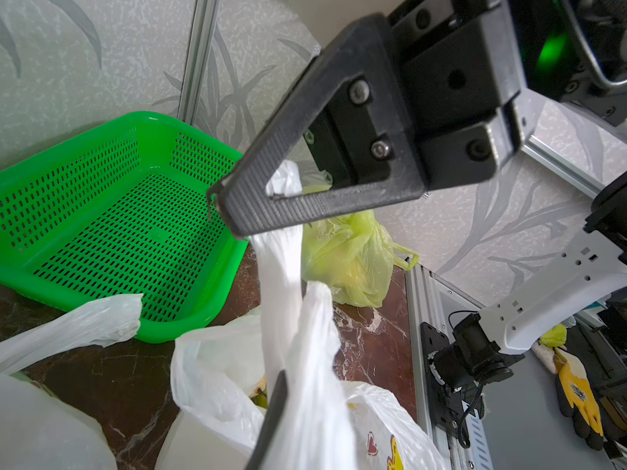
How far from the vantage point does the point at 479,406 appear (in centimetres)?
52.7

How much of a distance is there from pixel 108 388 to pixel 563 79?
441 mm

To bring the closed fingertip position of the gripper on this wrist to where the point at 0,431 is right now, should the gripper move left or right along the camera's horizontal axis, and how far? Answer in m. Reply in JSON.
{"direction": "left", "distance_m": 0.182}

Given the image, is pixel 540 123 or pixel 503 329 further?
pixel 540 123

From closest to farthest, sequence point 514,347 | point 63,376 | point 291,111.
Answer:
point 291,111 < point 63,376 < point 514,347

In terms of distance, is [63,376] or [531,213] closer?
[63,376]

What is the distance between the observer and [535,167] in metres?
0.609

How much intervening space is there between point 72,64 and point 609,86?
0.601 metres

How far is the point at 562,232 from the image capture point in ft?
2.192

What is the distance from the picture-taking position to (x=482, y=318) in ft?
1.469

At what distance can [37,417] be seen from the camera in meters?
0.163

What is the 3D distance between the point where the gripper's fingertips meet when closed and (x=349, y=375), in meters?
0.379

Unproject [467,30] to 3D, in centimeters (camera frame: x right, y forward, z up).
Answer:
(4.8, 8.6, 6.0)

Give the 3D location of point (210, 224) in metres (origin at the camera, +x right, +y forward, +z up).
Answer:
(-0.195, 0.484, 0.019)

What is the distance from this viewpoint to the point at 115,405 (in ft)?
0.866

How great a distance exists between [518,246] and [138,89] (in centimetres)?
95.7

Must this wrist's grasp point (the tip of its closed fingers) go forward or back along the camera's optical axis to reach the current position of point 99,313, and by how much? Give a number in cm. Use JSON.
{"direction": "forward", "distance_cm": 11.1}

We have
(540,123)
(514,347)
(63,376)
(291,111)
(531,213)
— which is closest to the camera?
(291,111)

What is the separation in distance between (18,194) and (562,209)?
0.972m

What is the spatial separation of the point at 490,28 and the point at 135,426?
1.264ft

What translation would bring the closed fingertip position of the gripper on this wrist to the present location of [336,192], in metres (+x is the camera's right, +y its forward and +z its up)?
(0.014, 0.003, 0.065)

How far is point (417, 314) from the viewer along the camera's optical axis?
623 millimetres

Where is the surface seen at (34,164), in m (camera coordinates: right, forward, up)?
(-0.324, 0.285, 0.076)

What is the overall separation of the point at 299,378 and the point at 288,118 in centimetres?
8.0

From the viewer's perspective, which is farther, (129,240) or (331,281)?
(331,281)

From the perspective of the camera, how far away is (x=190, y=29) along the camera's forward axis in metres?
0.579

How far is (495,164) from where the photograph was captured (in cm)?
9.3
